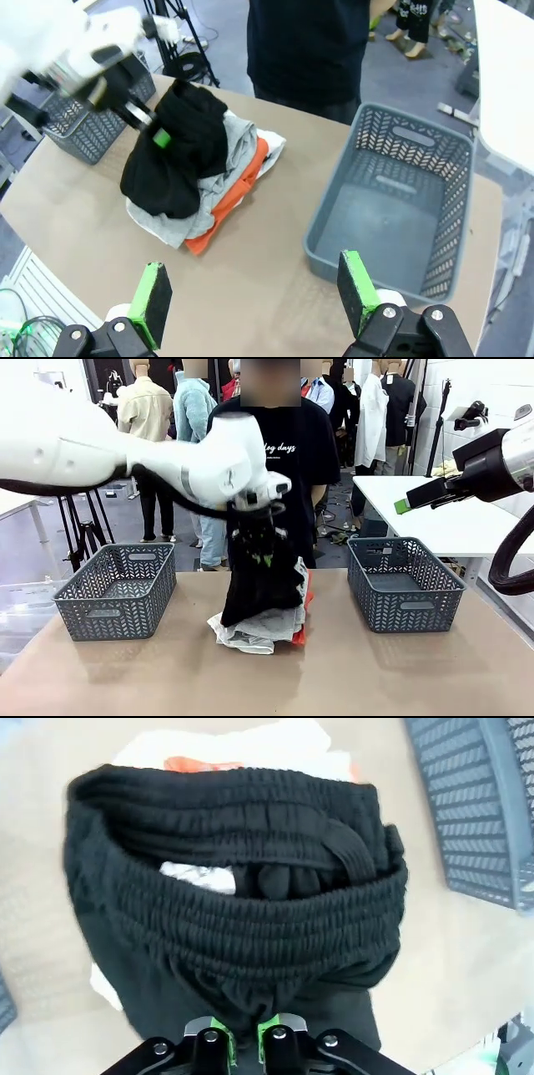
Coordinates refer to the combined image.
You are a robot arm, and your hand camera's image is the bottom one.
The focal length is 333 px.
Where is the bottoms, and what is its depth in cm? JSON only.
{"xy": [244, 921], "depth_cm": 10.5}
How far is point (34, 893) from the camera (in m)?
0.31
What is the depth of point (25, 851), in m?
0.30
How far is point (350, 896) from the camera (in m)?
0.11
